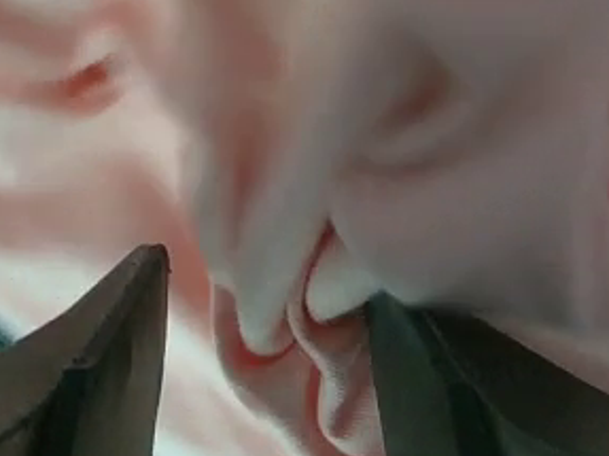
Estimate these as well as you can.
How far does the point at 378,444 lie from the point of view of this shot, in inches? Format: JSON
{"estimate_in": 6.6}
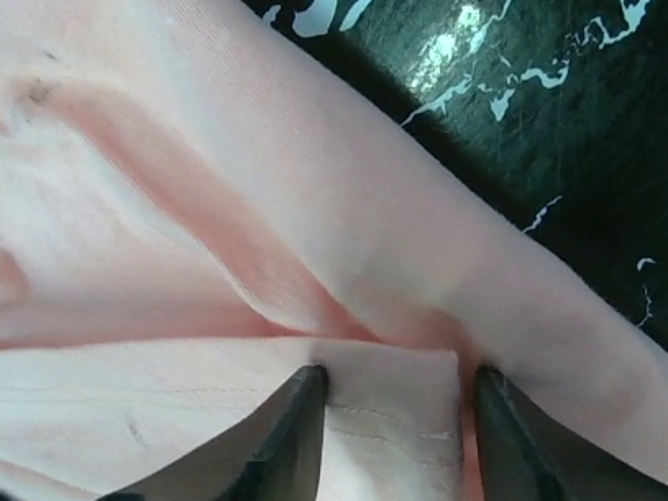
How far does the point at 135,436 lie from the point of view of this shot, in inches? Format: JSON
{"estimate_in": 7.5}
